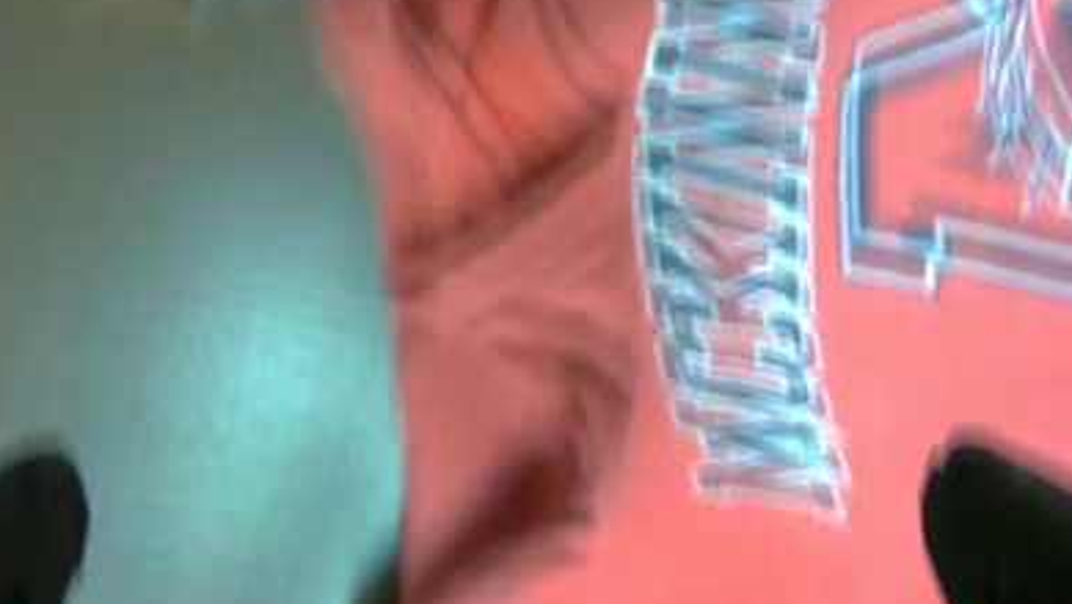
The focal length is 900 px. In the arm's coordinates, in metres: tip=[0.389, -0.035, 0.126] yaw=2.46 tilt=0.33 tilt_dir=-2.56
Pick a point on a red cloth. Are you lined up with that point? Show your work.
Red cloth: at (850, 34)
Going straight down, the gripper lands at: (447, 226)
Error right in the picture ≈ 0.105 m
Error up in the picture ≈ 0.050 m
Picture right, in the arm's axes = (cos(yaw), sin(yaw)) = (cos(2.46), sin(2.46)) = (-0.777, 0.630)
Picture up, in the arm's axes = (-sin(yaw), cos(yaw)) = (-0.630, -0.777)
Move = error right · picture right + error up · picture up = 0.105 · (-0.777, 0.630) + 0.050 · (-0.630, -0.777) = (-0.113, 0.027) m
New position = tip + move = (0.389, -0.035) + (-0.113, 0.027) = (0.276, -0.008) m
Length of the move = √((-0.113)² + 0.027²) = 0.116 m
Lined up (within 0.02 m)? 0.116 ≥ 0.02, so no
